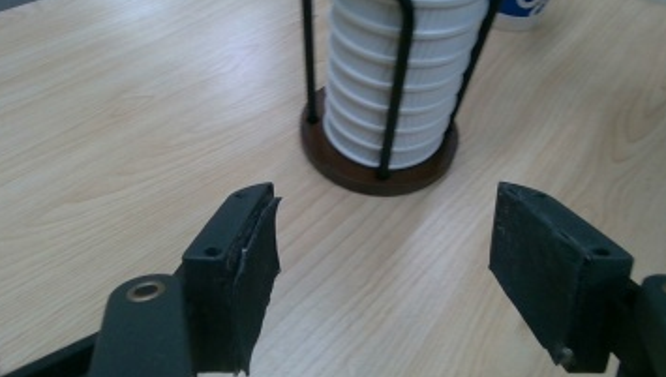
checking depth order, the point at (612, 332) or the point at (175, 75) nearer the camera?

the point at (612, 332)

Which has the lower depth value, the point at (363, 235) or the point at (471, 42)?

the point at (471, 42)

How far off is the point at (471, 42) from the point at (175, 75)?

8.8 inches

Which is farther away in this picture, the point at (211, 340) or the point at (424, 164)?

the point at (424, 164)

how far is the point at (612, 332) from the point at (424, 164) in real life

7.6 inches

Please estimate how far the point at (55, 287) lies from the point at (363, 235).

6.4 inches

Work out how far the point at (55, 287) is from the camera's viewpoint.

8.2 inches

